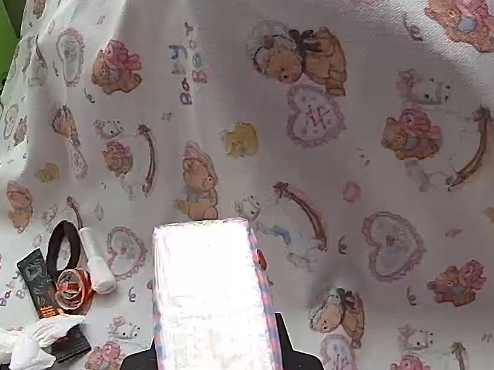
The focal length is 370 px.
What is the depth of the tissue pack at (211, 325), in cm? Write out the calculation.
Physical size ≈ 2.8 cm
Endpoints: (154, 332), (275, 319)
Size in the image = sqrt((275 - 154)^2 + (332 - 319)^2) = 122 px
Distance from the camera = focal length * physical size / size in the image = 370 * 2.8 / 122 = 8.5 cm
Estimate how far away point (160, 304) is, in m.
0.09
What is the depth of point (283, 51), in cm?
12.8
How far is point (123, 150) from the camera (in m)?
0.21
